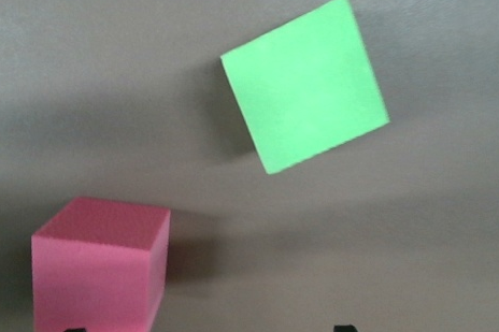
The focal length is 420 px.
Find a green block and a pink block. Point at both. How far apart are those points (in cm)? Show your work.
Green block: pixel (305, 88), depth ≈ 18.3 cm
Pink block: pixel (100, 254), depth ≈ 20.0 cm
Gap in the image plane ≈ 12.2 cm
Depth gap = 20.0 − 18.3 = 1.7 cm
Distance = √(gap in the image plane² + depth gap²) = √(12.2² + 1.7²) = 12.3 cm
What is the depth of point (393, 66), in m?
0.235
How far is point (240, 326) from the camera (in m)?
0.287
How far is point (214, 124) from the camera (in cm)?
24.5
